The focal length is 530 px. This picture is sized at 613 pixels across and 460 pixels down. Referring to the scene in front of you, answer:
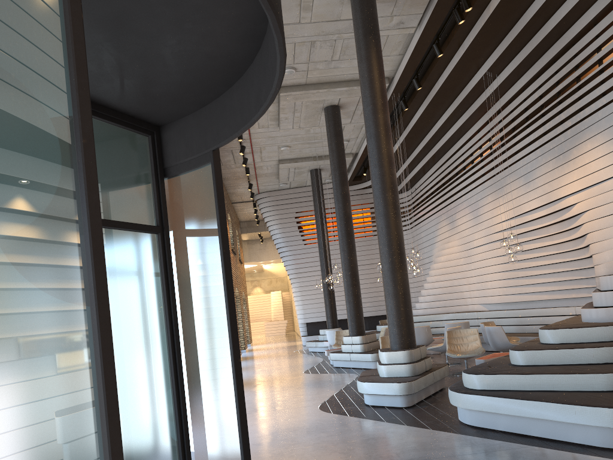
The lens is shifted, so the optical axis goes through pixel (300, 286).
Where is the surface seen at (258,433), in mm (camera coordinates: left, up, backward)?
(497, -1758, -6323)

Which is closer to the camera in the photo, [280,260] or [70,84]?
[70,84]

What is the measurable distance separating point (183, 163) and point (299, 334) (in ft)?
82.8

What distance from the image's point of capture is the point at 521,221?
1084 centimetres

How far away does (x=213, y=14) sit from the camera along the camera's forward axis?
2.27 m

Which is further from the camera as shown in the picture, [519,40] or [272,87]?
[519,40]

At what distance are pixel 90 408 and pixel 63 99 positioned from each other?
1.86 ft

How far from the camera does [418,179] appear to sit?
18.0 metres

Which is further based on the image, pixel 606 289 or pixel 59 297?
pixel 606 289

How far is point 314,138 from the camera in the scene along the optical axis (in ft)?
48.3

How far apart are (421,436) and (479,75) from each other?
26.0 feet

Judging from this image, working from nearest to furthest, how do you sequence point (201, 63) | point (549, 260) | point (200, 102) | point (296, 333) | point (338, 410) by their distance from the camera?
point (201, 63) → point (200, 102) → point (338, 410) → point (549, 260) → point (296, 333)

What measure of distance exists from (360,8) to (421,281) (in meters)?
12.0

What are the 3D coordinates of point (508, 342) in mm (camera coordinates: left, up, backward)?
(-3721, -985, -9433)

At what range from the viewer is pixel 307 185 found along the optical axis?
2033 cm

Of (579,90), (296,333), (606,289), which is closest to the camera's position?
(606,289)

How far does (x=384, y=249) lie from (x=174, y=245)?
15.0 ft

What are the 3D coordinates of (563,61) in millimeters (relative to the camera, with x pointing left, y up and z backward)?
(-4410, 3779, -8841)

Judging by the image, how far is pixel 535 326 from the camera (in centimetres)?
1142

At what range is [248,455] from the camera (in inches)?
125

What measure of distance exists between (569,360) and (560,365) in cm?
10

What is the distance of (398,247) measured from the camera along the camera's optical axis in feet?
24.7

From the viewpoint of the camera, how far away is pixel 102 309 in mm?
954
